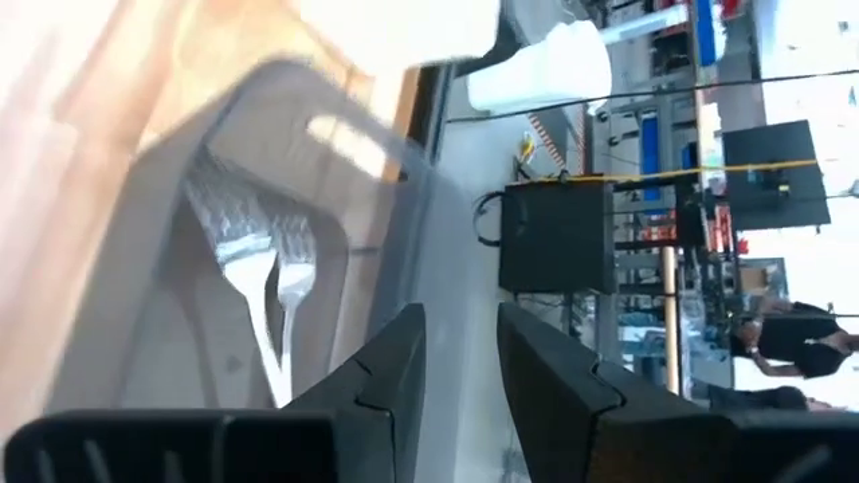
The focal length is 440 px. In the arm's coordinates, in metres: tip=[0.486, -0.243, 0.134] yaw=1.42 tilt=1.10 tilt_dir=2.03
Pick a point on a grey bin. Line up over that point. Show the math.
Grey bin: pixel (148, 255)
Going straight down, the gripper lands at: (182, 317)
Gap right in the picture ≈ -0.016 m
Gap up in the picture ≈ 0.023 m
Picture right, in the arm's axes = (cos(yaw), sin(yaw)) = (cos(1.42), sin(1.42)) = (0.150, 0.989)
Picture up, in the arm's axes = (-sin(yaw), cos(yaw)) = (-0.989, 0.150)
Move = gap right * picture right + gap up * picture up = -0.016 * (0.150, 0.989) + 0.023 * (-0.989, 0.150) = (-0.025, -0.012) m
Goal = tip + move = (0.486, -0.243) + (-0.025, -0.012) = (0.461, -0.255) m
Distance to move = sqrt((-0.025)^2 + (-0.012)^2) = 0.028 m
Lined up before the move (within 0.02 m)? 0.028 >= 0.02, so no
